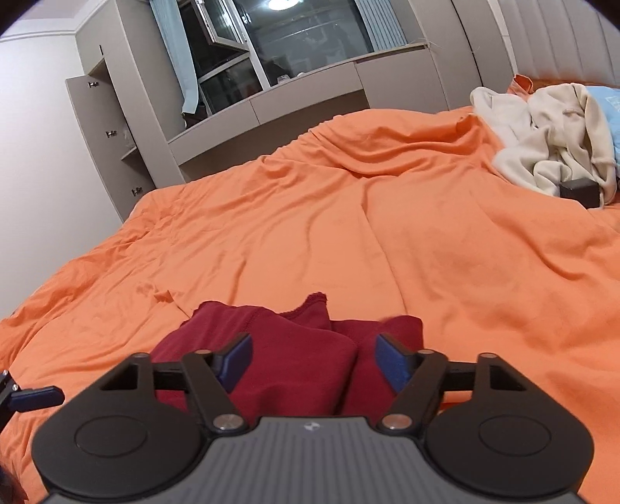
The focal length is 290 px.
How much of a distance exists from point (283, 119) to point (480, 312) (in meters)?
1.803

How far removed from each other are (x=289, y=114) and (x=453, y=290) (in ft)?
5.700

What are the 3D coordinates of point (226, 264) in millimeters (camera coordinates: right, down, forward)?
(-163, -8, 521)

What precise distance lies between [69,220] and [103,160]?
580mm

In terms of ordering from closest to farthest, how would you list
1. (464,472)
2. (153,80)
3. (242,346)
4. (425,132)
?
(464,472)
(242,346)
(425,132)
(153,80)

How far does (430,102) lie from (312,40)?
1.333 m

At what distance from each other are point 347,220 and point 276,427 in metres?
0.450

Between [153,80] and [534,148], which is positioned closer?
[534,148]

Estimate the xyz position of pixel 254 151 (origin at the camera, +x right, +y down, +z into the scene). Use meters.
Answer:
(-0.408, -0.823, 1.866)

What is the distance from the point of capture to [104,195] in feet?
5.549

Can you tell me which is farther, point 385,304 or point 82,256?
point 82,256

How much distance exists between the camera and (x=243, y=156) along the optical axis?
6.227ft

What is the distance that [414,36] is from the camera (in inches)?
51.90

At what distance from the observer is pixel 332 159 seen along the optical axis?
76.9 cm

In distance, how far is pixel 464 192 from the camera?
368 mm

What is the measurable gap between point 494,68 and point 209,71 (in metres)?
2.238

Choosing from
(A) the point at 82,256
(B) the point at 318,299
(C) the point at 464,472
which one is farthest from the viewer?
(A) the point at 82,256

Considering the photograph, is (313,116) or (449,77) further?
(313,116)

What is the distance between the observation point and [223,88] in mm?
2131

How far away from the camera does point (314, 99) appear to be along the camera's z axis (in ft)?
4.901

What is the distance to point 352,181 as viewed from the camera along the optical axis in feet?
2.355

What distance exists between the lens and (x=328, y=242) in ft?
1.494

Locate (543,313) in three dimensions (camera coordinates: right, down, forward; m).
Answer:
(0.199, 0.038, 0.187)
